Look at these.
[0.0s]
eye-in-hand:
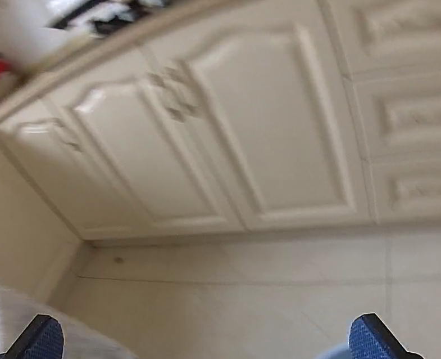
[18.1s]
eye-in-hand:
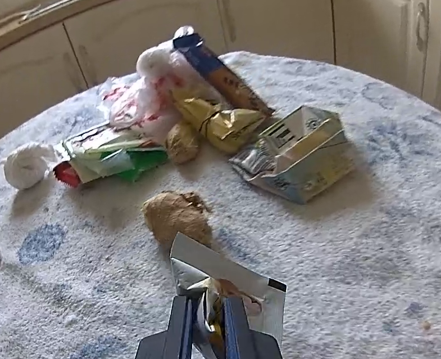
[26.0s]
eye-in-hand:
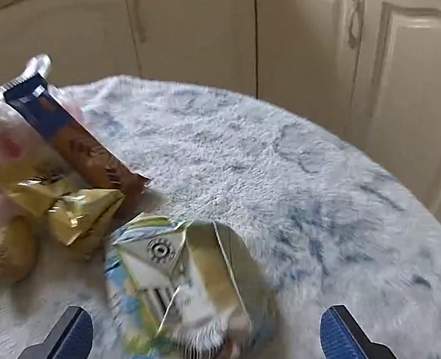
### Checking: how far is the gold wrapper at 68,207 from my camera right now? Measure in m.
0.16

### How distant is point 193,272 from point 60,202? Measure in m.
0.09

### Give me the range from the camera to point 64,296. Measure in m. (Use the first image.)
1.35

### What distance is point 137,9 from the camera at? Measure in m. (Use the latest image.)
0.83

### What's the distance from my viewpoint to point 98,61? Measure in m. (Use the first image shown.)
0.82

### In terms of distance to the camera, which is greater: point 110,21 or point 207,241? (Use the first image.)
point 207,241

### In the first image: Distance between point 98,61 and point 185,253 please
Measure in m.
0.76

